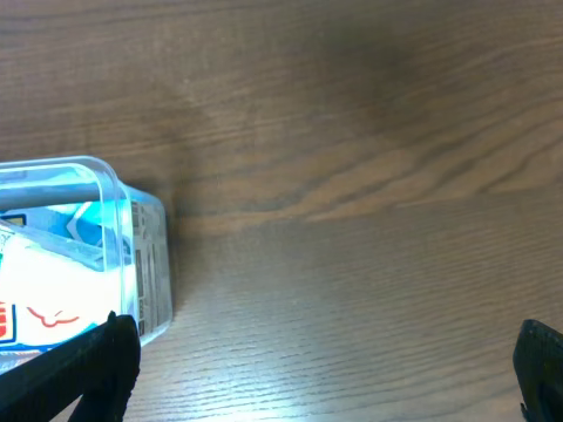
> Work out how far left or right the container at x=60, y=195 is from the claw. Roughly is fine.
About 19 cm left, I think.
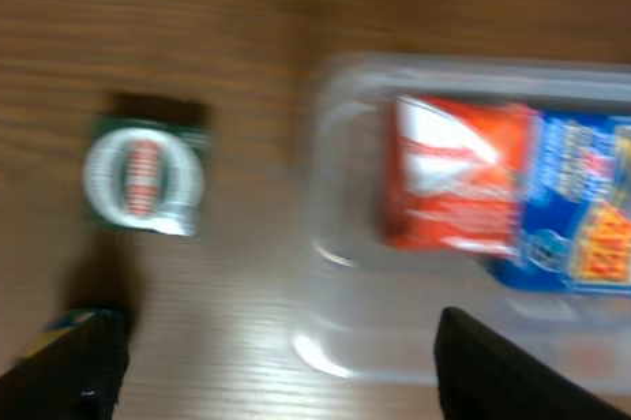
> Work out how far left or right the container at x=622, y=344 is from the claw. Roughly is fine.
About 24 cm right, I think.
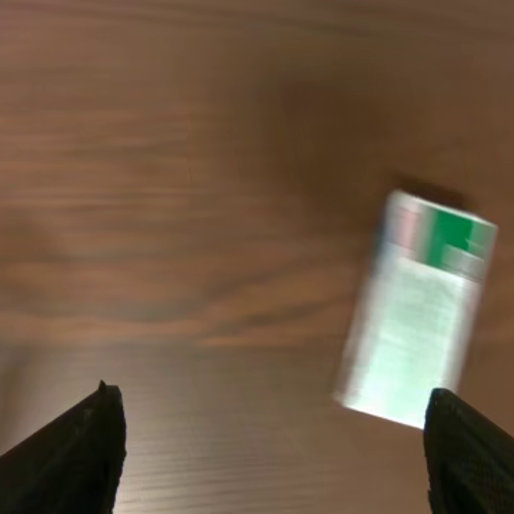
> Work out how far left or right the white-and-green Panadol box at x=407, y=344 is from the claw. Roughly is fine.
About 7 cm right, I think.
